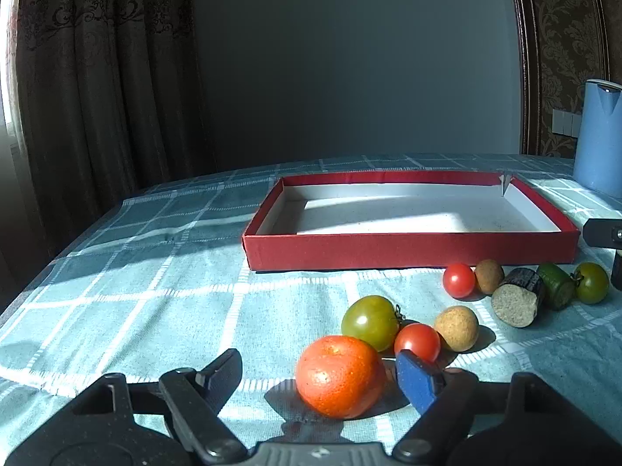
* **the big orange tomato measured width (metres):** 0.04
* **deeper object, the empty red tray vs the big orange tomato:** empty red tray
